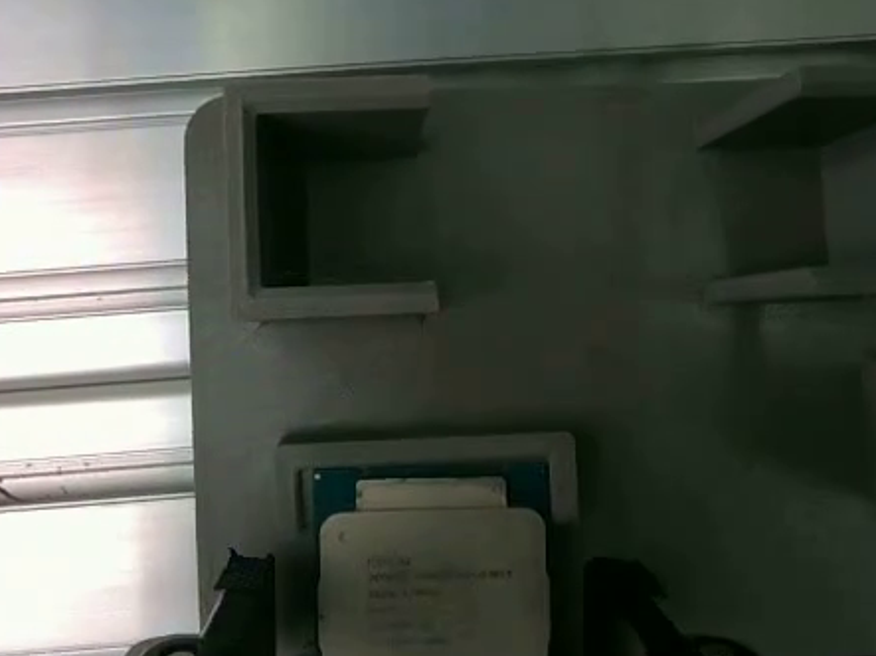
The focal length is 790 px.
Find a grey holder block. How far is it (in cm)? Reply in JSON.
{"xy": [853, 174], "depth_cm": 15.5}
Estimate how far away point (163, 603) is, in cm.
16.5
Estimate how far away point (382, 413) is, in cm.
16.1
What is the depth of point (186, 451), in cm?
16.7
